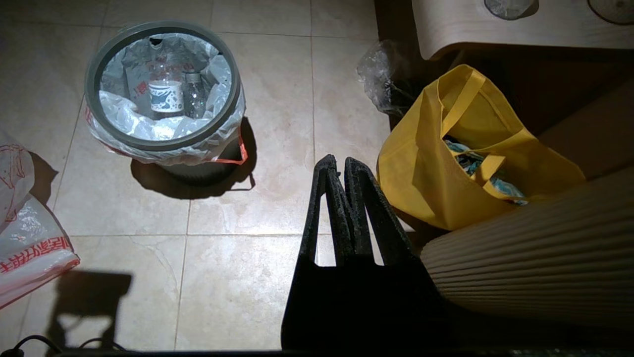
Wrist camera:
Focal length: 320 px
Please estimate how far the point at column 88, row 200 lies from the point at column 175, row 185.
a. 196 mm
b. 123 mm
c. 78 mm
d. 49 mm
a
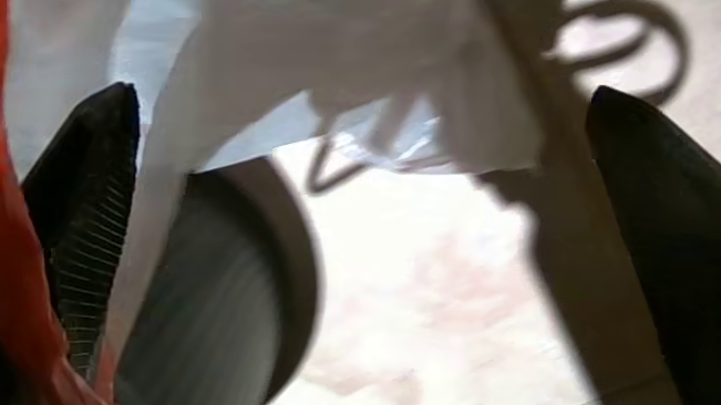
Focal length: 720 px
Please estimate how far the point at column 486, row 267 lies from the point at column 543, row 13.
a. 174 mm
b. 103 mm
a
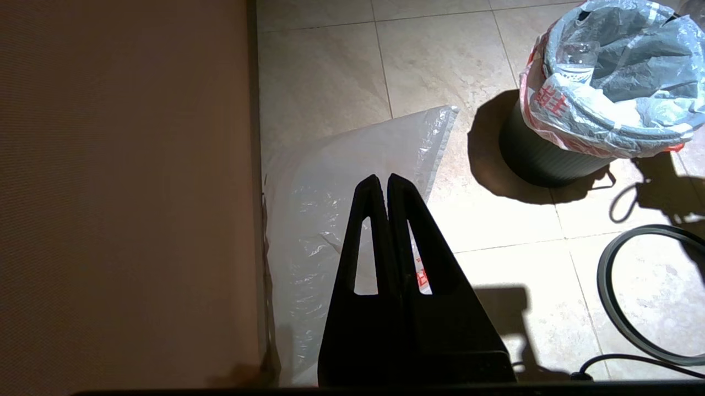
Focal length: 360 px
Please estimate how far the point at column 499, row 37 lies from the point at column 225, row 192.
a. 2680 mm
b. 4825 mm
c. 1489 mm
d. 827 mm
d
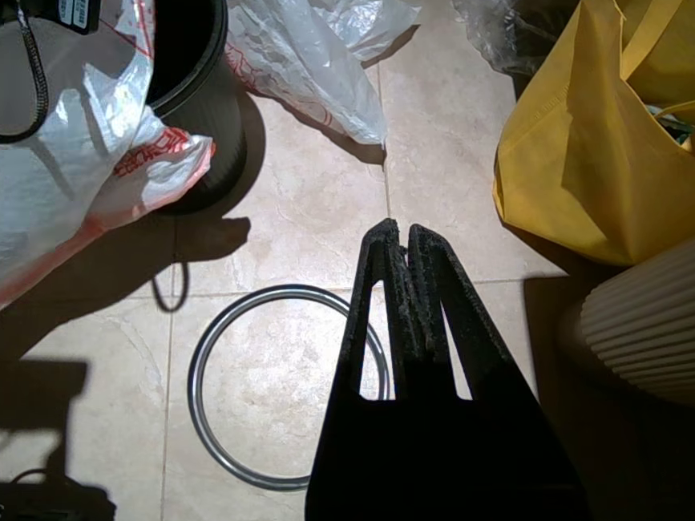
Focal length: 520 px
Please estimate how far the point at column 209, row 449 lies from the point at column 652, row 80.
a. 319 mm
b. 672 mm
b
